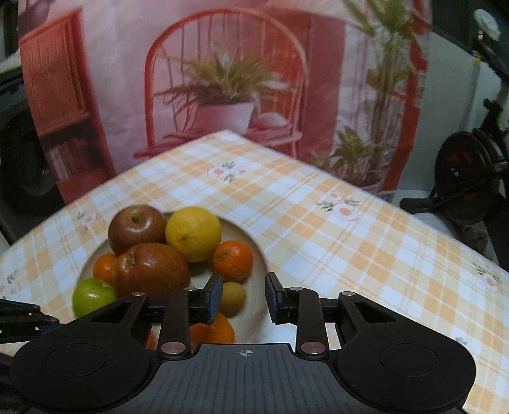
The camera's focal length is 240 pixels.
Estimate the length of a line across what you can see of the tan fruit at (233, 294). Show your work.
Real size ≈ 3.2 cm
Endpoints: (230, 317), (235, 282)
Size in the image = √((235 - 230)² + (317 - 282)²) = 35 px
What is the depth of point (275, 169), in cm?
40.5
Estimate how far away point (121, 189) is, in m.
0.368
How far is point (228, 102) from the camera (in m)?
0.539
